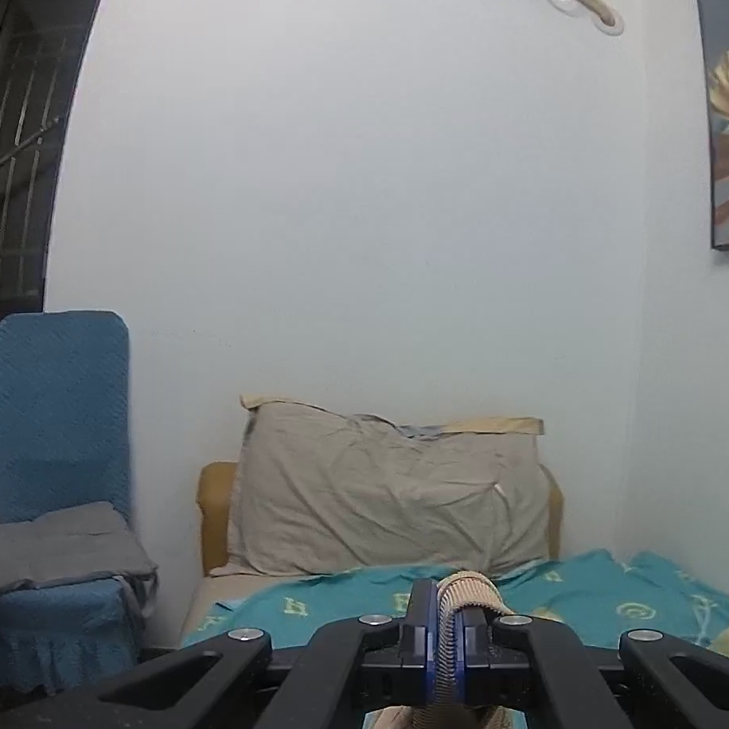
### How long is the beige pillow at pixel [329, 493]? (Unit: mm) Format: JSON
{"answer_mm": 679}

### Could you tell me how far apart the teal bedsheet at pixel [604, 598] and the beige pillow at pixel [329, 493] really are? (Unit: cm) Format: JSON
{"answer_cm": 58}

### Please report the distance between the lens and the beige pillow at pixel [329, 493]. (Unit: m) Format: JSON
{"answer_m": 1.15}

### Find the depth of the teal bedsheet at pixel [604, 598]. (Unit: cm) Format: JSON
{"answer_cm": 113}

